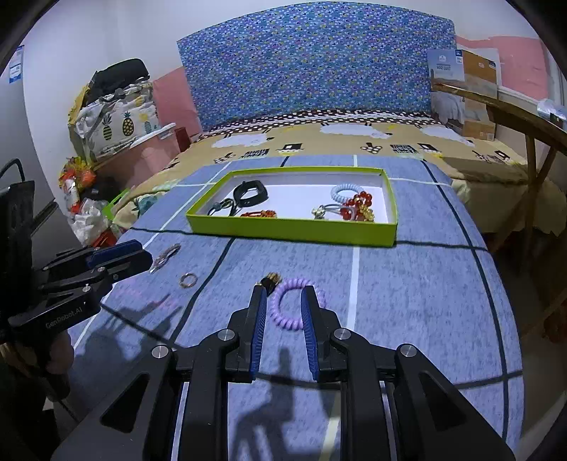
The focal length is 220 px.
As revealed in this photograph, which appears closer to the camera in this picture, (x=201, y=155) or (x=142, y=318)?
(x=142, y=318)

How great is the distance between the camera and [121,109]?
0.73 m

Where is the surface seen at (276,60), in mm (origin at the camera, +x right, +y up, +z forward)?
(-36, 1142, 1059)

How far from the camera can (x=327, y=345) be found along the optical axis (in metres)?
0.07

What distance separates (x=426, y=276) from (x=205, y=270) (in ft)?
0.80

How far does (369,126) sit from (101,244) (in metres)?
1.46

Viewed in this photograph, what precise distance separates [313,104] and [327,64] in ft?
1.00

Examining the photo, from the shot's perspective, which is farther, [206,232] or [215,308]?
[206,232]

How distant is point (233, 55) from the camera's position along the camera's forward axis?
105.6 cm

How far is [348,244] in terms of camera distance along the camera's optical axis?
0.24m

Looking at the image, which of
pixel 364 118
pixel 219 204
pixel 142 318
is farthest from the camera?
pixel 364 118

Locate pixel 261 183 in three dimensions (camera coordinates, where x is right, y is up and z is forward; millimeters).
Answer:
(-34, 91, 356)

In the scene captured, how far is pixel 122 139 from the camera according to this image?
2.695 feet

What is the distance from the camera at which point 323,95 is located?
3.875 ft

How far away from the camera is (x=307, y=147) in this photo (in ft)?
2.47

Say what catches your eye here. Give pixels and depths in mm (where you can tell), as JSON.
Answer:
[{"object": "black cable", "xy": [239, 195]}, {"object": "thin ring", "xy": [188, 280]}, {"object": "green box", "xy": [294, 232], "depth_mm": 252}, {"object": "purple coil tie", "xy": [284, 321]}, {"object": "pink beaded bracelet", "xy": [164, 258]}, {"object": "small gold ornament", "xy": [271, 278], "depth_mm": 209}]

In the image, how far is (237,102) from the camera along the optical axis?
1.29 metres

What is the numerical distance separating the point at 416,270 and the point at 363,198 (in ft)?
0.40
